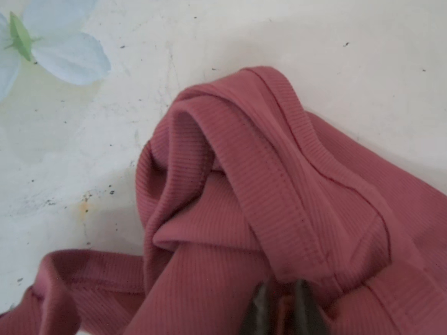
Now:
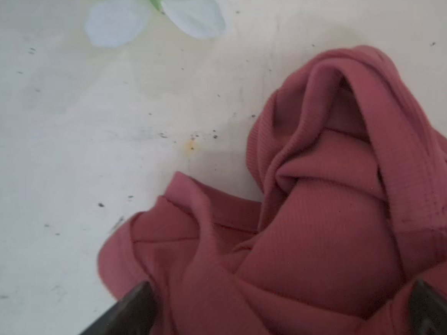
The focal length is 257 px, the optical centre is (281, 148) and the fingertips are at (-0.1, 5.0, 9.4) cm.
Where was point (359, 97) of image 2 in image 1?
[213, 144]
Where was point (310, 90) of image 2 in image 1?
[174, 139]
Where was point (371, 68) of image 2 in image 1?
[231, 104]
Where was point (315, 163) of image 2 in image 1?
[189, 225]
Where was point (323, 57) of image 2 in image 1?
[181, 98]
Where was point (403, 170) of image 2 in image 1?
[275, 222]
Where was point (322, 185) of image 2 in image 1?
[198, 250]
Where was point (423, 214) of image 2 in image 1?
[304, 265]
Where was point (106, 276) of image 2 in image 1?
out of view
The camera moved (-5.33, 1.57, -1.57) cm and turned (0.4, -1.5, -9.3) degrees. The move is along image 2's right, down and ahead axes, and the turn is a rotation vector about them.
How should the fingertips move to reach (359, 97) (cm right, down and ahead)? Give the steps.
In image 1: (213, 144)
Lens distortion: small
Without the rotation = (213, 144) rotated by (-0.4, 1.5, 9.3) degrees = (222, 135)
Disparity in x = 222 - 359 = -137 px
Pixels from centre = 222 - 281 = -59 px
Depth = (focal length × move right - pixels from centre × move ahead) / disparity = (257 × (-5.33) - (-59) × (-1.57)) / (-137) = (-1369.81 - 92.63) / (-137) = -1462.44 / (-137) = 10.7 cm
Right of the camera = (x - centre x) × depth / focal length = (359 - 281) × 10.7 / 257 = 3.2 cm
Down from the camera = (y - centre y) × depth / focal length = (97 - 148) × 10.7 / 257 = -2.1 cm
Offset = (right, down, depth) - fingertips = (3.2, -2.1, 10.7) - (-0.1, 5.0, 9.4) = (3.3, -7.1, 1.3) cm
Between the fingers? no
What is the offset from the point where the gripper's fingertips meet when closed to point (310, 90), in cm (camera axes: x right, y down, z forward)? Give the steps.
In image 1: (174, 139)
Lens distortion: small
Without the rotation = (174, 139) rotated by (-0.4, 1.5, 9.3) degrees = (185, 124)
Disparity in x = 185 - 310 = -125 px
Pixels from centre = 185 - 281 = -96 px
Depth = (focal length × move right - pixels from centre × move ahead) / disparity = (257 × (-5.33) - (-96) × (-1.57)) / (-125) = (-1369.81 - 150.72) / (-125) = -1520.53 / (-125) = 12.2 cm
Right of the camera ≈ 1.4 cm
Down from the camera ≈ -2.6 cm
Offset = (right, down, depth) - fingertips = (1.4, -2.6, 12.2) - (-0.1, 5.0, 9.4) = (1.5, -7.6, 2.8) cm
Between the fingers? no
